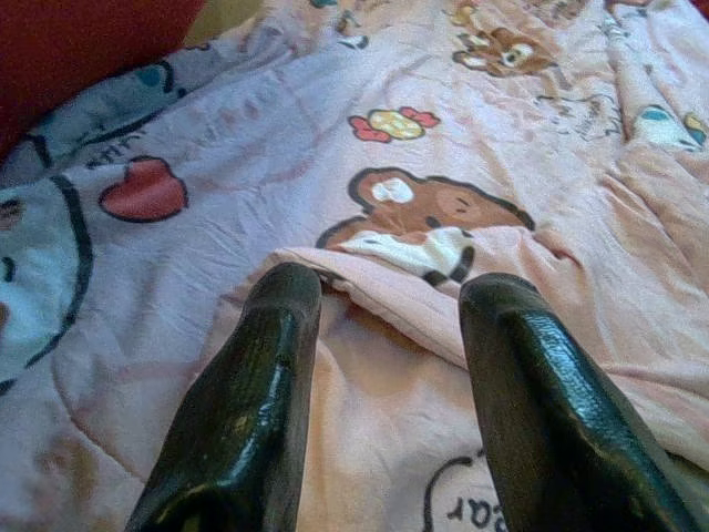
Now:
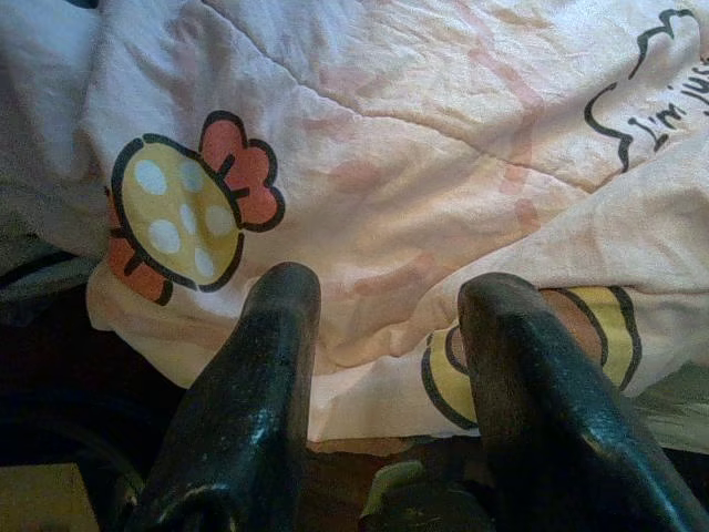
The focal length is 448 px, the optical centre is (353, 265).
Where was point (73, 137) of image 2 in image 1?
out of view
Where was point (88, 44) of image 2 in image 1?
out of view
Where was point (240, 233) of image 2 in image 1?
out of view
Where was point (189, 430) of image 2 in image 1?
on the gripper
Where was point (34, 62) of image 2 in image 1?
out of view
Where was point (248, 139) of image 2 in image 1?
out of view
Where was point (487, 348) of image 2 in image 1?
on the gripper
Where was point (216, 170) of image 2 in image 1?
out of view
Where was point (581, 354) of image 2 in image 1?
on the gripper
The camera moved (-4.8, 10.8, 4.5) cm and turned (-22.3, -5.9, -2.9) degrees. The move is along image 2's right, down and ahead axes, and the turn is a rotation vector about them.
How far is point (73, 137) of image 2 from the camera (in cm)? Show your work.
Same point in image 1: out of view, so can't triangulate
Depth ≈ 20.1 cm
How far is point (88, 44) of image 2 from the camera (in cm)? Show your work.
Same point in image 1: out of view, so can't triangulate
Depth ≈ 21.5 cm
